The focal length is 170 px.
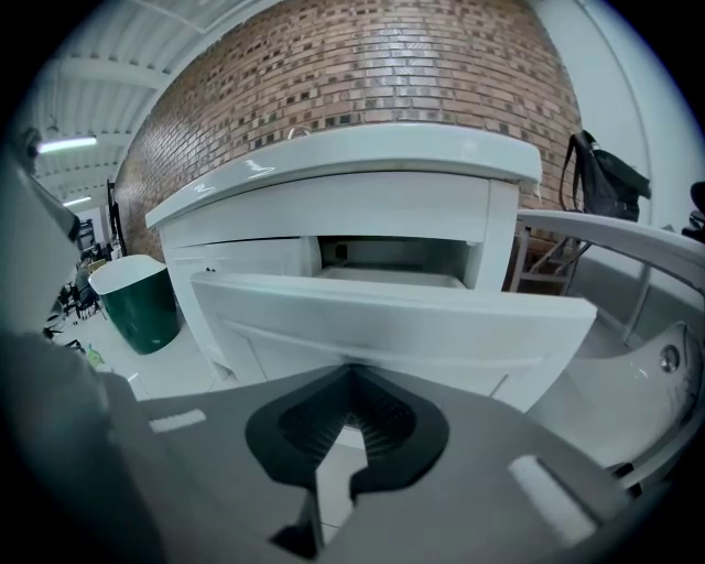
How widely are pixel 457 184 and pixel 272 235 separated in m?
0.308

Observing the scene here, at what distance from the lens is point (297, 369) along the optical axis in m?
0.121

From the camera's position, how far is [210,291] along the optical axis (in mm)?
117

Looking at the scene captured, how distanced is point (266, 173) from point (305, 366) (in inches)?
10.55

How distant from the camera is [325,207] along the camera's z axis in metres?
0.240

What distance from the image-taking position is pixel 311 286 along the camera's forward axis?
97 millimetres

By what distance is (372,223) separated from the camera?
0.235m

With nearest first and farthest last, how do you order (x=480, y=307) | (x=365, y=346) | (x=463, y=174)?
(x=480, y=307) < (x=365, y=346) < (x=463, y=174)

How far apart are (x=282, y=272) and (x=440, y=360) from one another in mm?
297

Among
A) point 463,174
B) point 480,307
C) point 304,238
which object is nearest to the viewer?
point 480,307

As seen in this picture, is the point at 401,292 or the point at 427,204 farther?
the point at 427,204

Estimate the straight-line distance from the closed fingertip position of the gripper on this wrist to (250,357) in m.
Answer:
0.095

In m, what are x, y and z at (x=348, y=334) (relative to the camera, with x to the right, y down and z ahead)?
(-0.003, 0.030, 0.097)

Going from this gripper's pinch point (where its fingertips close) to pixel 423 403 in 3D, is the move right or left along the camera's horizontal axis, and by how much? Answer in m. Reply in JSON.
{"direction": "right", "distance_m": 0.037}

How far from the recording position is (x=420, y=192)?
0.201 meters

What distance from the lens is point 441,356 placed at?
0.287ft

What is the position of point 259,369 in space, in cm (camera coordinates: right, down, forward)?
(-9.0, 8.2, 13.7)

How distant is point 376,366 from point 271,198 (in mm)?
296

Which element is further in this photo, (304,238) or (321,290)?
(304,238)

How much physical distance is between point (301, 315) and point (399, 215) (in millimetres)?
194

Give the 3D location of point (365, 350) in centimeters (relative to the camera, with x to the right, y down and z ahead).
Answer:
(0.7, 4.1, 9.8)

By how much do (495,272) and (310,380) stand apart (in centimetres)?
28.9

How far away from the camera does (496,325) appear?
7.1 centimetres

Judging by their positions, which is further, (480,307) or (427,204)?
(427,204)

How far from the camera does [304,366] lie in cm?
11.7

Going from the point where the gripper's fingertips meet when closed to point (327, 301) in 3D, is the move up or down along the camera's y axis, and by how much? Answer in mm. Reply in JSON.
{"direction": "up", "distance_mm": 43}

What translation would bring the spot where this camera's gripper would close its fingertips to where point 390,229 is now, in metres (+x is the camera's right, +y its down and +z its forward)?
(0.061, -0.132, 0.126)
